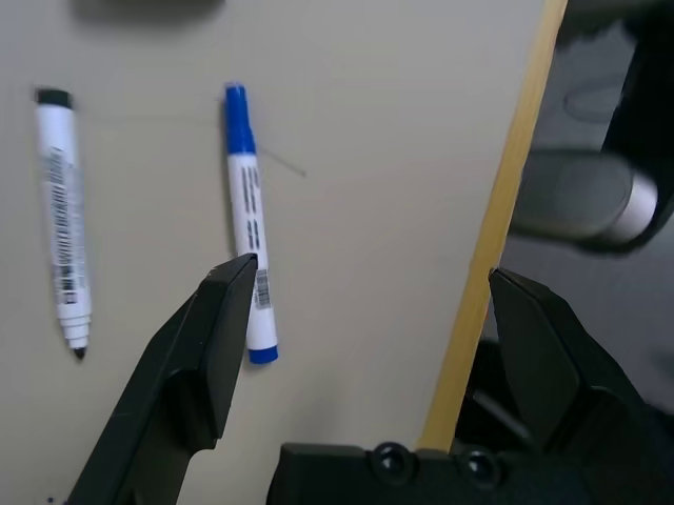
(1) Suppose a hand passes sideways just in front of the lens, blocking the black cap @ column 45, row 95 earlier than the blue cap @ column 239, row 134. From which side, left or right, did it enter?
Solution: Left.
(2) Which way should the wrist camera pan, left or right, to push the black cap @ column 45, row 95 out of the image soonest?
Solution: Right.
